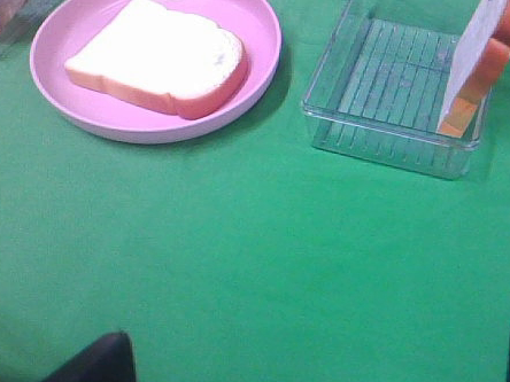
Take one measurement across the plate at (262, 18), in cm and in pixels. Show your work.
Real size ≈ 19.5 cm
Edge pixels: (30, 55), (279, 55)
Size in the image = 279 − 30 = 249 px
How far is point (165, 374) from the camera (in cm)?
34.5
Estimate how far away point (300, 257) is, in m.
0.392
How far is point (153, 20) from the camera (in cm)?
49.1
